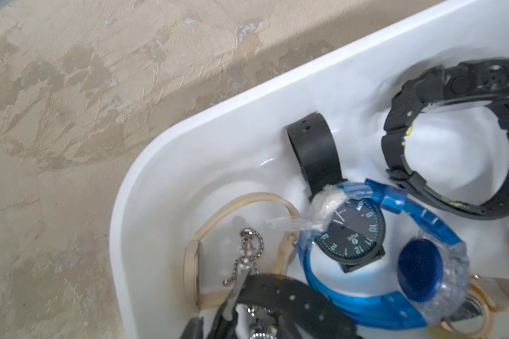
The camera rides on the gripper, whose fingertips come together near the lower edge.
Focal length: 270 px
depth reading for the storage box @ x=231, y=129: 0.138 meters
the storage box @ x=231, y=129 alignment move from the tool axis: left: 0.005 meters and up: 0.045 meters
